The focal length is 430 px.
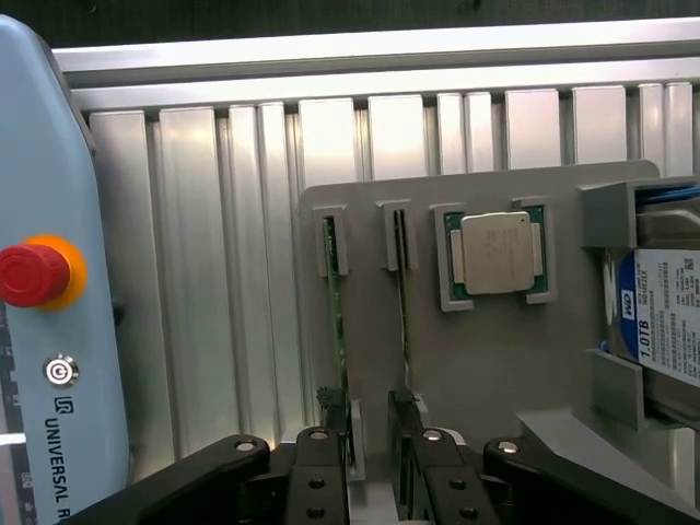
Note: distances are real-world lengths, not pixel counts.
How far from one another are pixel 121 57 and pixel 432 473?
268 millimetres

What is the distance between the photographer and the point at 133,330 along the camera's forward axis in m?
0.25

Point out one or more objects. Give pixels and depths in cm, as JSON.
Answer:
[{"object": "hard drive", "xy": [666, 317], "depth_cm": 19.7}, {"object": "teach pendant", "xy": [44, 383], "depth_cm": 21.5}, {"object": "processor chip", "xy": [497, 254], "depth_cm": 23.1}, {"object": "gray holder", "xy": [492, 361], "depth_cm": 24.9}]

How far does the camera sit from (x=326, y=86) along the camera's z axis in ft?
0.81

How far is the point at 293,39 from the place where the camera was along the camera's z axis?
24.4cm

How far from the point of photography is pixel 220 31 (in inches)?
42.50

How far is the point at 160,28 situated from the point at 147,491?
4.158 ft

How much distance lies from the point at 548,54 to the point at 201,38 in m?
1.06

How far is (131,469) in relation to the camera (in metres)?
0.25

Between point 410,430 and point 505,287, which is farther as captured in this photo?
point 505,287

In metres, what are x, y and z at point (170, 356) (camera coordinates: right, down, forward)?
(-0.106, 0.052, 0.253)

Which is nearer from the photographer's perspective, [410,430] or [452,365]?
[410,430]

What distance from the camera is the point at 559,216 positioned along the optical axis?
0.807 feet

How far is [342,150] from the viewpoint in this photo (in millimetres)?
248

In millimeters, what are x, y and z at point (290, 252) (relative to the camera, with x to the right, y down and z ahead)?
(-34, -9, 251)

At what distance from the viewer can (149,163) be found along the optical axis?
0.819 ft

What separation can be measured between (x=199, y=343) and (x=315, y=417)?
0.265ft

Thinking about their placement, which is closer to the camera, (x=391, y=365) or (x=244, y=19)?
(x=391, y=365)
